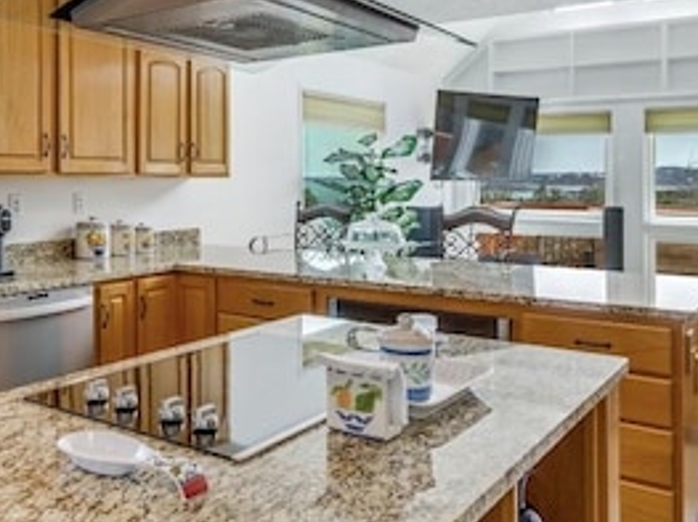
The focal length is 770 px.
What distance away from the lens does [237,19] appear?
1.59 metres

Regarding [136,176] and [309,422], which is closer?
[309,422]

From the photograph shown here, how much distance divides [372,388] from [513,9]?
297 centimetres

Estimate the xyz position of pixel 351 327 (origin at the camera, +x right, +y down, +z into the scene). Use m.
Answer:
(-0.01, 0.18, 2.21)

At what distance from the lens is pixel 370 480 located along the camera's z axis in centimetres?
116

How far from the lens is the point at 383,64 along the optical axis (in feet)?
21.8

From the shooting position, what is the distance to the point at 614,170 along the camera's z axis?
731 cm

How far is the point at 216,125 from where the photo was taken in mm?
4375

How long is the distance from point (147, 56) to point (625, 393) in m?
2.64

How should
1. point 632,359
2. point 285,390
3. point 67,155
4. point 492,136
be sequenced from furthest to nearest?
1. point 492,136
2. point 67,155
3. point 632,359
4. point 285,390

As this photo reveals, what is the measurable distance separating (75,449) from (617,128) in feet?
22.6

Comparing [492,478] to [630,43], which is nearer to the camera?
[492,478]

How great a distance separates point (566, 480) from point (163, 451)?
2.99ft

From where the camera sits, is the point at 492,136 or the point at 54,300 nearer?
the point at 54,300

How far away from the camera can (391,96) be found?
268 inches

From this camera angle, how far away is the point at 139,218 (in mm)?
4209

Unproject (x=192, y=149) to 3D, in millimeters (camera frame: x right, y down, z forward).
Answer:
(-883, -626, 4197)

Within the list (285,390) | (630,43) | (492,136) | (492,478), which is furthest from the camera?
(630,43)

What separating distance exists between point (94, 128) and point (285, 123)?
1979 mm

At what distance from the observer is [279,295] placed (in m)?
3.35

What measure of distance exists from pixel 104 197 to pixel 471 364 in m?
2.75

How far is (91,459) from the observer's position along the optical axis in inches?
43.7

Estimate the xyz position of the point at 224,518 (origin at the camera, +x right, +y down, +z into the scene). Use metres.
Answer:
(-0.16, 0.32, 1.01)
